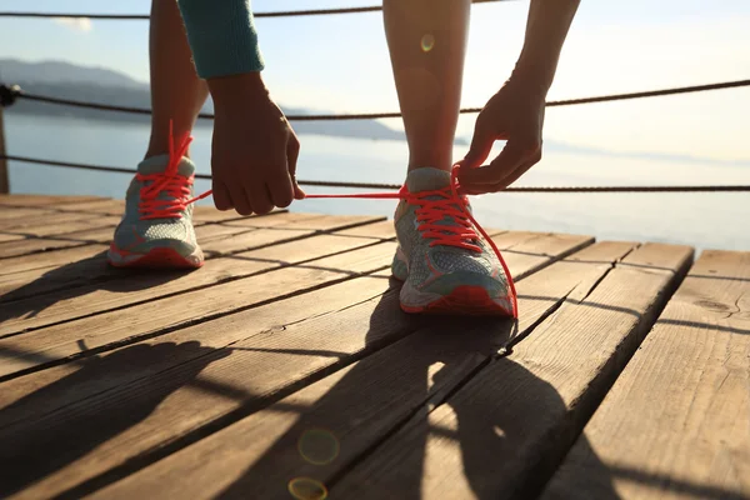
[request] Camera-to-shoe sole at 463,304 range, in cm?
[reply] Roughly 74.8 cm.
